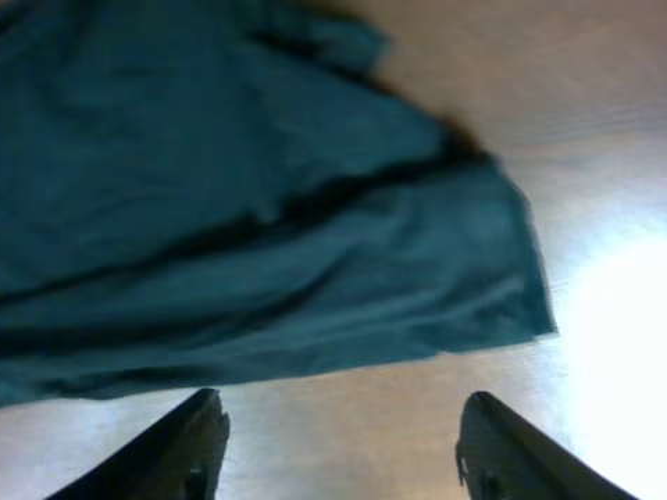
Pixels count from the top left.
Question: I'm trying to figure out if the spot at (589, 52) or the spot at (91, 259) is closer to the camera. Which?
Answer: the spot at (589, 52)

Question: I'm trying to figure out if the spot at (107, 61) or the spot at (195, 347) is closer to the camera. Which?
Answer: the spot at (107, 61)

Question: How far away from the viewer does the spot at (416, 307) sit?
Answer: 295 millimeters

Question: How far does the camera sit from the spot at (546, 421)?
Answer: 320 millimeters

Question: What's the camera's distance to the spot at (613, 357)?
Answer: 296 millimeters

